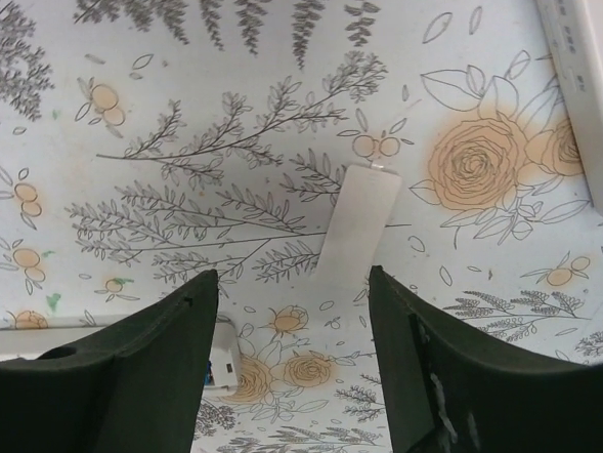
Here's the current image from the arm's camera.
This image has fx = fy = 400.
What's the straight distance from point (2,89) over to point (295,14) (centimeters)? 11.8 centimetres
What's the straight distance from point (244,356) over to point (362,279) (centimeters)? 8.2 centimetres
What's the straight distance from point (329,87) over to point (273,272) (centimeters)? 8.9 centimetres
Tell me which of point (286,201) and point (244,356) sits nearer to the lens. point (286,201)
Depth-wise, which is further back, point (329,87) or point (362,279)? point (362,279)
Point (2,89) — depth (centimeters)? 15.6 centimetres
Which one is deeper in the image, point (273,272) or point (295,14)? point (273,272)
